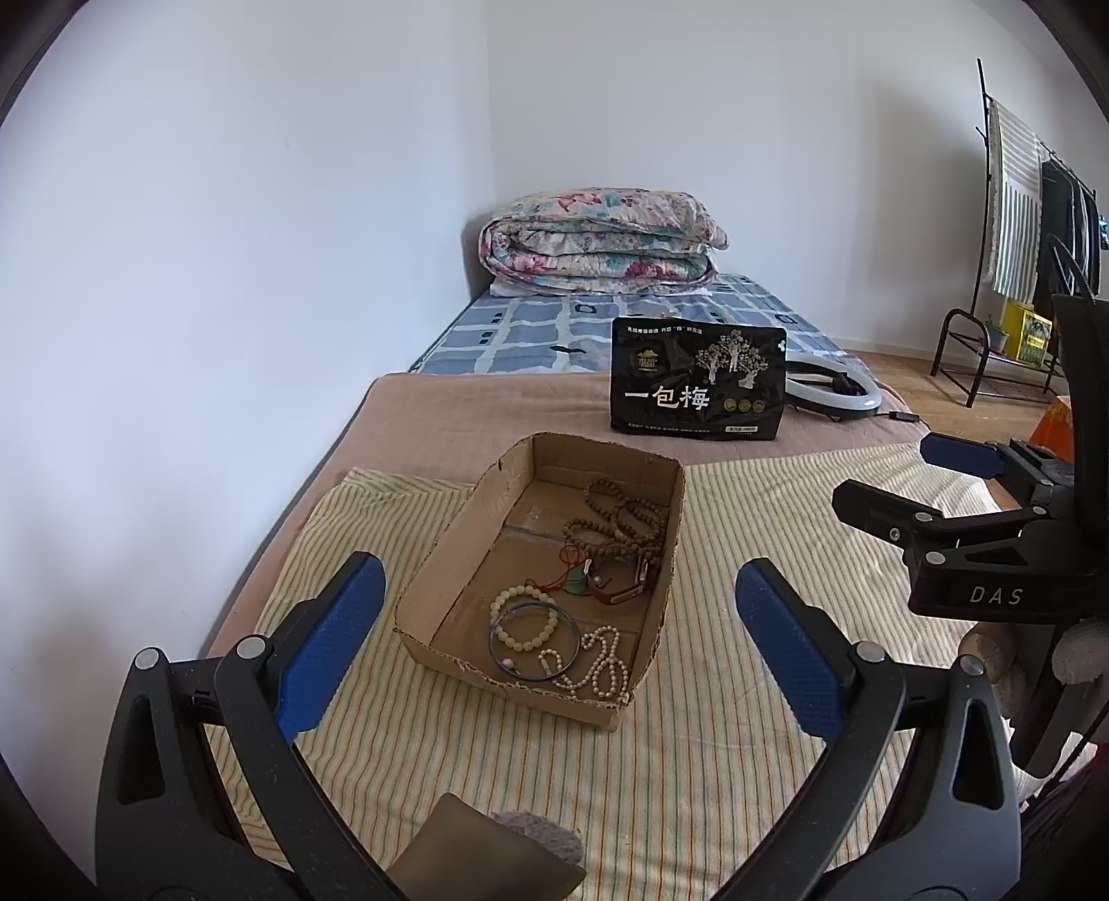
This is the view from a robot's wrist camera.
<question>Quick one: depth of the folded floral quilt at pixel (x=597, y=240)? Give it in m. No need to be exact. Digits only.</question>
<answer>1.16</answer>
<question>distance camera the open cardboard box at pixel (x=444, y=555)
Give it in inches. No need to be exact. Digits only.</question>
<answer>13</answer>
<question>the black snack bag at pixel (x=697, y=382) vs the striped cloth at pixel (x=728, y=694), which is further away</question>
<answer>black snack bag</answer>
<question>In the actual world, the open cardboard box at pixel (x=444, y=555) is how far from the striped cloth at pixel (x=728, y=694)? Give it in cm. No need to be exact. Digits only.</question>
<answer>25</answer>
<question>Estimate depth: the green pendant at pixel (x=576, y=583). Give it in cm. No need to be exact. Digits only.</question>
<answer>35</answer>
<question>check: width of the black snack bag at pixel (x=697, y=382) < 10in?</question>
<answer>Yep.</answer>
